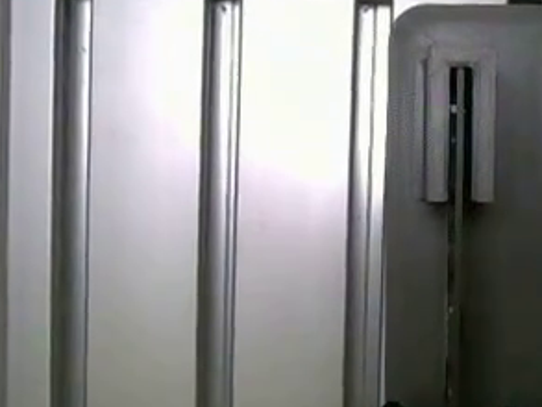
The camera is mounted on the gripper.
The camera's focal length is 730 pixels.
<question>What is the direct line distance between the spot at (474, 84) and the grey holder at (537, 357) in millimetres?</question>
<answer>Approximately 70 mm</answer>
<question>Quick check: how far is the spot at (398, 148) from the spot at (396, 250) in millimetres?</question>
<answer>Approximately 25 mm</answer>
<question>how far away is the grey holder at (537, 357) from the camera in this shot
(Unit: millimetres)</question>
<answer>Approximately 172 mm</answer>
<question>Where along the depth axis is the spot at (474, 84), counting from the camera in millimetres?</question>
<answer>Approximately 157 mm</answer>
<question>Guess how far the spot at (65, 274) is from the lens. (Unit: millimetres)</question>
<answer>Approximately 203 mm</answer>
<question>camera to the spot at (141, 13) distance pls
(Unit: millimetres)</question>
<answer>Approximately 197 mm</answer>
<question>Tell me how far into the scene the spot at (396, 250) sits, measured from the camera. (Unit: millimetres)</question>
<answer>Approximately 177 mm</answer>
